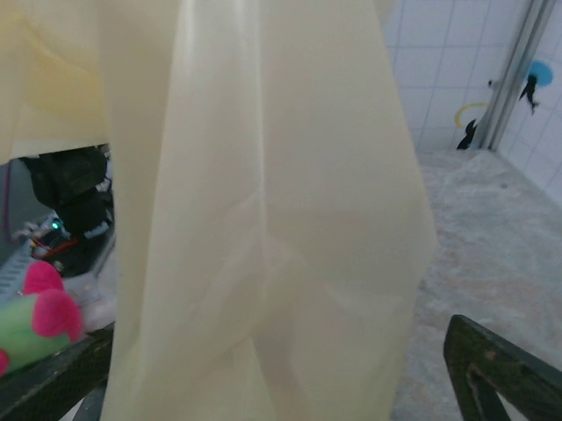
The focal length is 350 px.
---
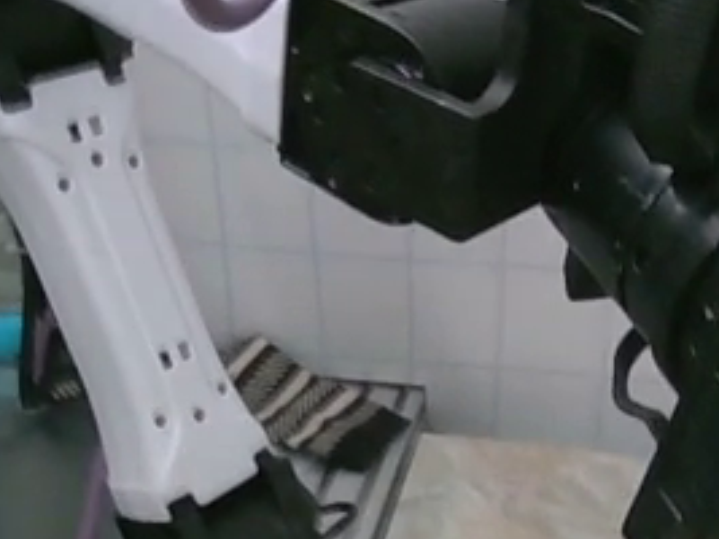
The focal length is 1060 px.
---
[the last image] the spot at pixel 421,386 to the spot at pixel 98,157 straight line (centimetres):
42.5
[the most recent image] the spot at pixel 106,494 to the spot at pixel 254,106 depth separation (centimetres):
41.4
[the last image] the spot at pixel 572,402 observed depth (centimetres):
79.9
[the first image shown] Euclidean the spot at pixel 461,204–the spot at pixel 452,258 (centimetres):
14.6
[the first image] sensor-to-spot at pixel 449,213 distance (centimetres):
56.5
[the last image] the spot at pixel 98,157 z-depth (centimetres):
45.9
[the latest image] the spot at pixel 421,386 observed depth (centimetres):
82.7
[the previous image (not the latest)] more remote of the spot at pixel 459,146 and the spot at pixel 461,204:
spot at pixel 459,146
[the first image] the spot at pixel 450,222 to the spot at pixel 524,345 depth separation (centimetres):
17.3
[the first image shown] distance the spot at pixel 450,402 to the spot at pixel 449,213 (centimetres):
32.0
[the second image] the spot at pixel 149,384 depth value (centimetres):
46.6
